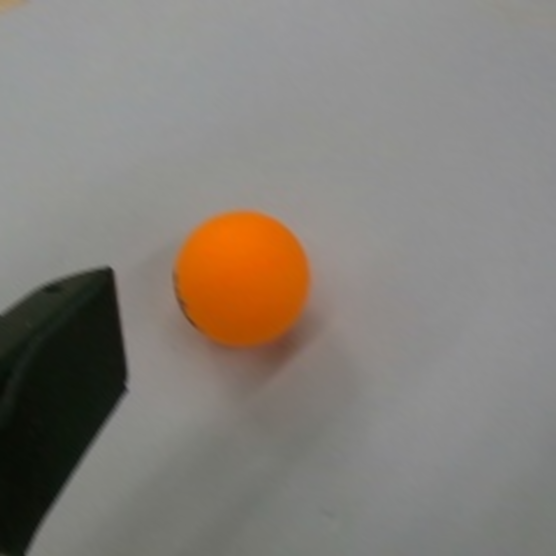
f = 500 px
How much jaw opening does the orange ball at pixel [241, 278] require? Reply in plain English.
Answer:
I'd estimate 3.9 centimeters.
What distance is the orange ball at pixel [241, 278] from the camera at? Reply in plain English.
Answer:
The orange ball at pixel [241, 278] sits about 14.0 centimeters away.
